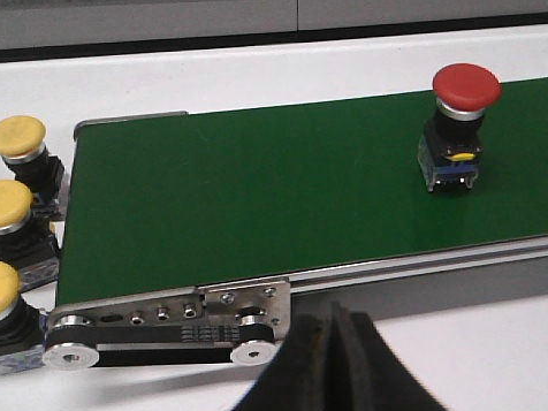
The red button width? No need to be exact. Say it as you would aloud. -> four centimetres
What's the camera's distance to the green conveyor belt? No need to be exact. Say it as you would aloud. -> thirty-six centimetres
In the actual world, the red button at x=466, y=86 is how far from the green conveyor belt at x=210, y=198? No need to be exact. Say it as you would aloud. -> seventeen centimetres
